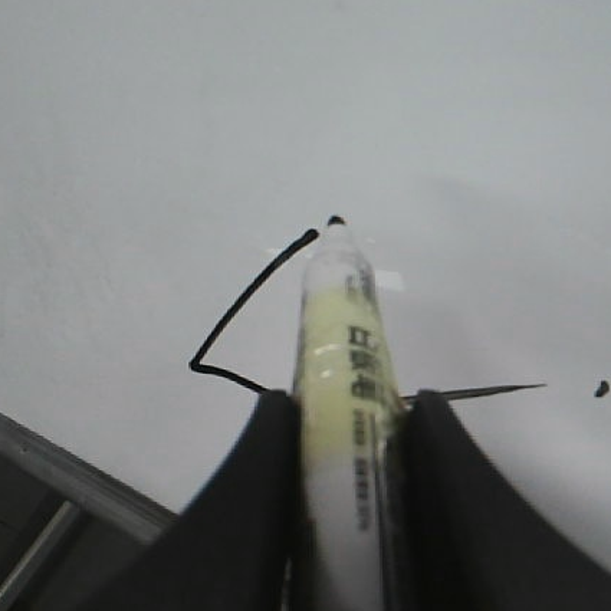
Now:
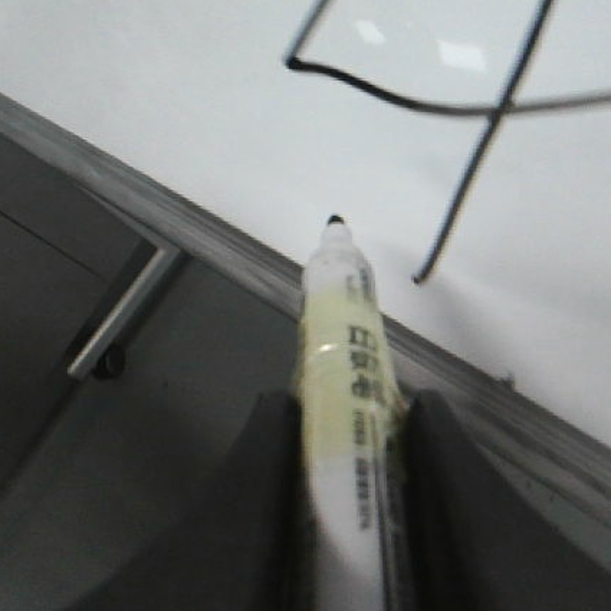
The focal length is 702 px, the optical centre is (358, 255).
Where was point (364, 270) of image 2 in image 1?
hidden
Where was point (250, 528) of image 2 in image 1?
on the gripper
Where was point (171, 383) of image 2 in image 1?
out of view
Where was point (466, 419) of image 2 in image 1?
out of view
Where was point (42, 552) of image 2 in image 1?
out of view
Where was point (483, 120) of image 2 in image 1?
hidden
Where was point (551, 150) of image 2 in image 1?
hidden
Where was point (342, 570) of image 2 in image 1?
moved
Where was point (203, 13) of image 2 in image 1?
[124, 325]
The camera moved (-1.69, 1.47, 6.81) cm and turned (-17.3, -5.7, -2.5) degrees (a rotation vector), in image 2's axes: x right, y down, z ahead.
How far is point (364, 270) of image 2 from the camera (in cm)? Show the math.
Match in image 1: hidden, so can't triangulate
Depth by eye ≈ 14.3 cm
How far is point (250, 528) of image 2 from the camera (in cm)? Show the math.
Match in image 1: it moves with the camera, so can't triangulate
Depth by eye ≈ 7.5 cm
